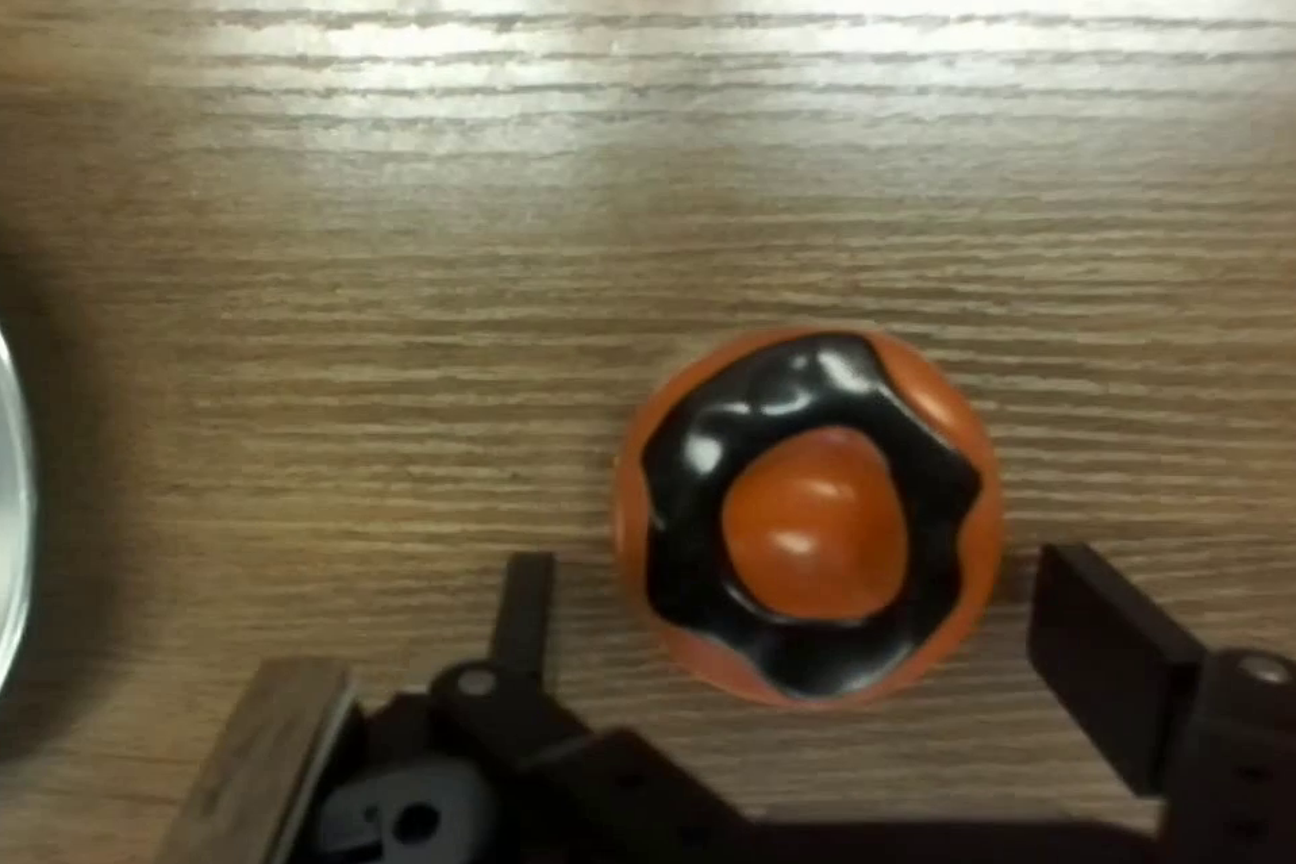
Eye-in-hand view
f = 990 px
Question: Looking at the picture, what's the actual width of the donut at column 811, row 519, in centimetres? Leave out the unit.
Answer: 6.0

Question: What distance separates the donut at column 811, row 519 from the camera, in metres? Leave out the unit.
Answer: 0.148

